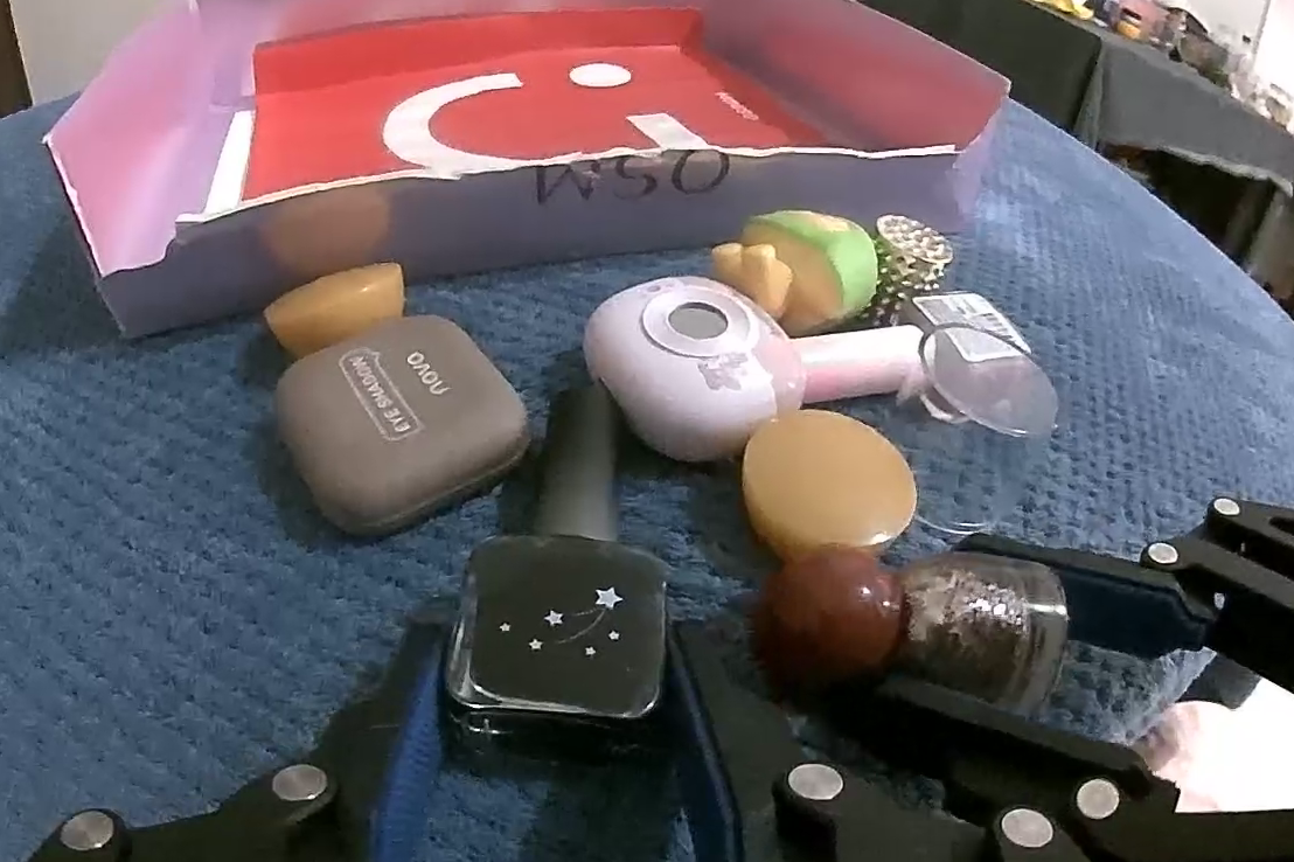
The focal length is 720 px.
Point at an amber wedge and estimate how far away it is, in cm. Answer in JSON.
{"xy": [338, 306], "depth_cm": 17.0}
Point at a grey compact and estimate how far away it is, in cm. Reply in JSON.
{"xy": [402, 440], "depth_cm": 14.2}
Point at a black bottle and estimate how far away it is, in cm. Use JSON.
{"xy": [556, 657], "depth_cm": 10.9}
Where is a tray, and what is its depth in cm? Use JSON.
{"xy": [139, 265], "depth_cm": 16.5}
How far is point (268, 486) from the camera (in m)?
0.15
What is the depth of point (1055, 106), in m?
0.92
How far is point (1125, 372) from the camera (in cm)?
19.8
